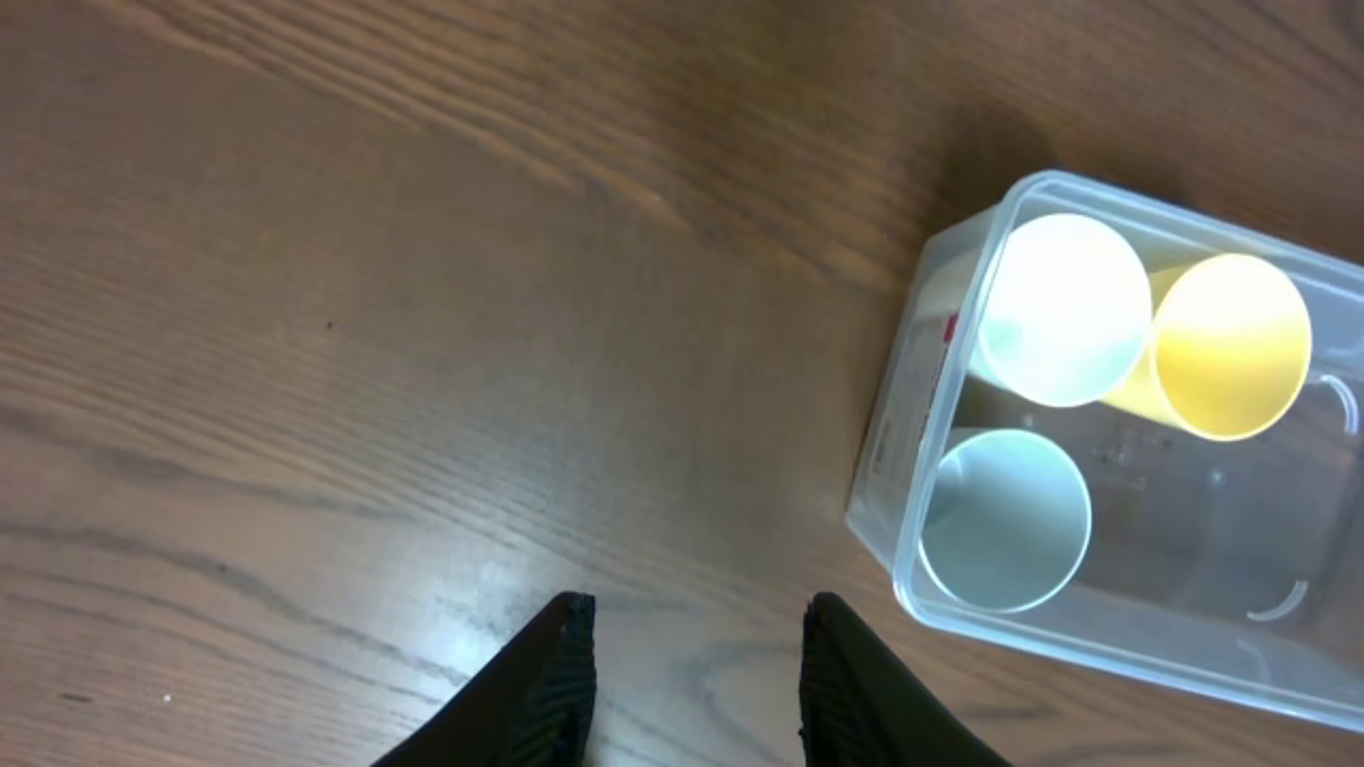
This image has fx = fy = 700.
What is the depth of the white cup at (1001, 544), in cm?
29.8
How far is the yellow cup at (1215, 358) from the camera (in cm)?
28.6
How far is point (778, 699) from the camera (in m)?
0.372
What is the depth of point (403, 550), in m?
0.345
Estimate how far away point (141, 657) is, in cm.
33.5
